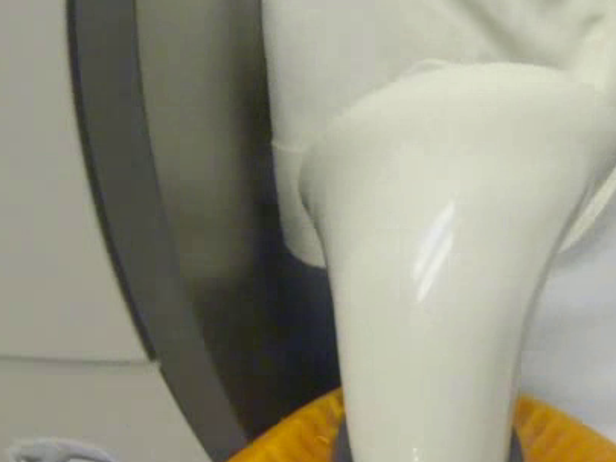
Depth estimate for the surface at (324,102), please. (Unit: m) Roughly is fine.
0.23
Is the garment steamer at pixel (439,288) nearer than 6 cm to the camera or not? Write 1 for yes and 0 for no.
0
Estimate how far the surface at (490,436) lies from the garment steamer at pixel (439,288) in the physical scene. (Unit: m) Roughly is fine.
0.04
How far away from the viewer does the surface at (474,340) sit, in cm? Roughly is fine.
10
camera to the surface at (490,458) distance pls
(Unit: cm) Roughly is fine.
10
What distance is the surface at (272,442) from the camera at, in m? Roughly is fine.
0.12
